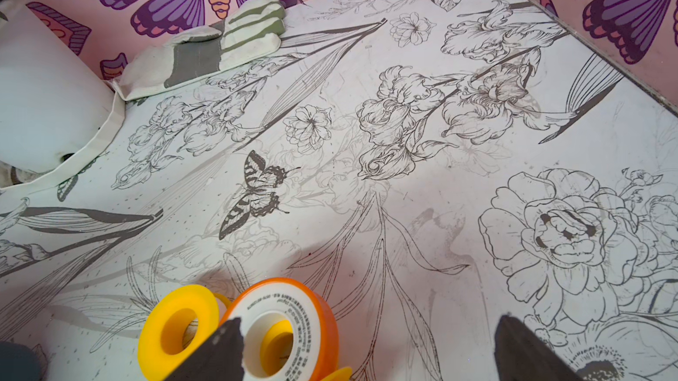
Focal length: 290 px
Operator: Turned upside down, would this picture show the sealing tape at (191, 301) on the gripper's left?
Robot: no
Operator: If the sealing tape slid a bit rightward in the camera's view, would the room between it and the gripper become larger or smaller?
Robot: smaller
